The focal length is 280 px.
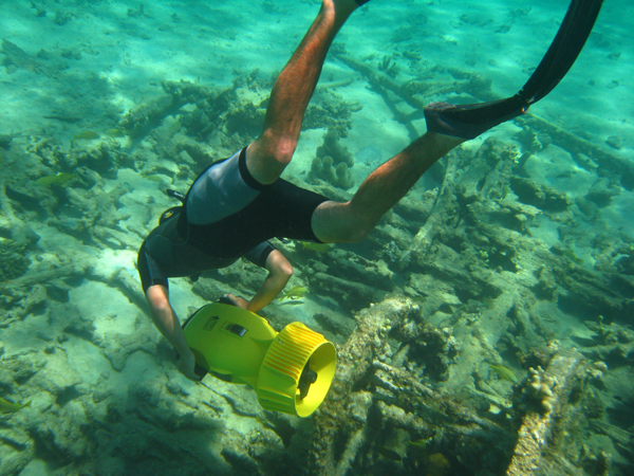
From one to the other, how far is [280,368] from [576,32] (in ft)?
7.56

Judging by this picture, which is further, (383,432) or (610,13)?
(610,13)

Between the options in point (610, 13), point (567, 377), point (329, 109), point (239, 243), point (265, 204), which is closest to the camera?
point (265, 204)

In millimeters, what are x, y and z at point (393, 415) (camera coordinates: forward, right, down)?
(2768, 754, 1742)

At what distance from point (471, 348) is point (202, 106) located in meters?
8.74

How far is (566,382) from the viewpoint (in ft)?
9.32

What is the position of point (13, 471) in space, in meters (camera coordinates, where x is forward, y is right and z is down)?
(2.56, -2.76, 2.12)

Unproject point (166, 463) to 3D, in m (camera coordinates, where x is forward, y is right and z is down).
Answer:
(2.40, -1.29, 1.93)

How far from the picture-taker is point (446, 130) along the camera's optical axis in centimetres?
134

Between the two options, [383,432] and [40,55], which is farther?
[40,55]

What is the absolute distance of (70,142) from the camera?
6.76 metres

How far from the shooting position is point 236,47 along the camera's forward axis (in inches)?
541

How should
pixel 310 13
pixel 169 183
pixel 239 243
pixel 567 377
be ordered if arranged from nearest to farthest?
pixel 239 243 < pixel 567 377 < pixel 169 183 < pixel 310 13

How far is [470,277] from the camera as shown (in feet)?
18.4

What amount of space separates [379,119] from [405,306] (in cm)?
872

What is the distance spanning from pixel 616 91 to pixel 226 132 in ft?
64.8

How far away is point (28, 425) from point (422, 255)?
580 cm

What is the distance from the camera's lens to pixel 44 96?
8.30 m

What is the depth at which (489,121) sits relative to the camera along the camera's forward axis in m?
1.33

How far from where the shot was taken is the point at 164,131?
777 centimetres

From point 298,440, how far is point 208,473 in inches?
31.0

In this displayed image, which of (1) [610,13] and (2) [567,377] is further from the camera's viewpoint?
(1) [610,13]

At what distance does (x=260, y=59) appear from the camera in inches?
506
